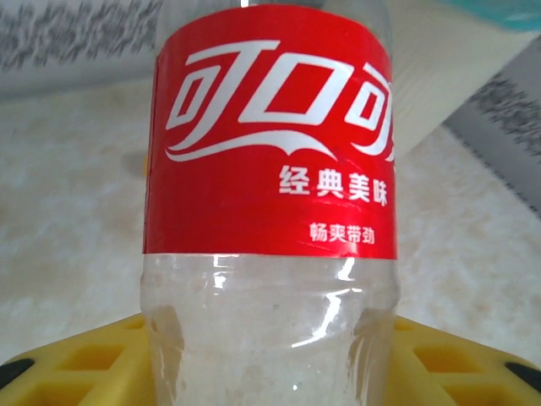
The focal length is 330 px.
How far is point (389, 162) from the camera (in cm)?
7.2
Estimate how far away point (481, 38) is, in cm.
32.7
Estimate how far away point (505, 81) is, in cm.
61.1
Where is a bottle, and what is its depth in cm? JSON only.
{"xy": [269, 283], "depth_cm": 5.6}
